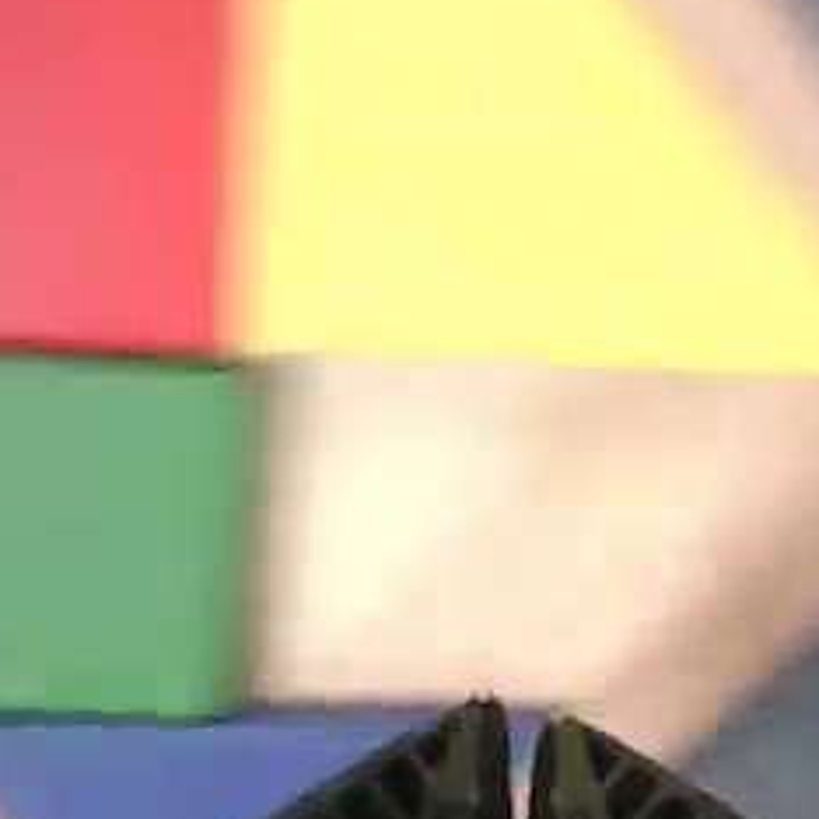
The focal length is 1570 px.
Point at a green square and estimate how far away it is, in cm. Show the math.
Location: (57, 505)
Edges: (50, 711), (62, 358)
Span in the image = sqrt((62 - 50)^2 + (711 - 358)^2) = 353 px
Real span: about 3.6 cm
Distance from the camera = focal length * real span / span in the image = 1570 * 3.6 / 353 = 16.0 cm
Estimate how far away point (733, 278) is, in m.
0.16
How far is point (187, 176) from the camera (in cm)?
14.9
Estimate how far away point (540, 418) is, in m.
0.17
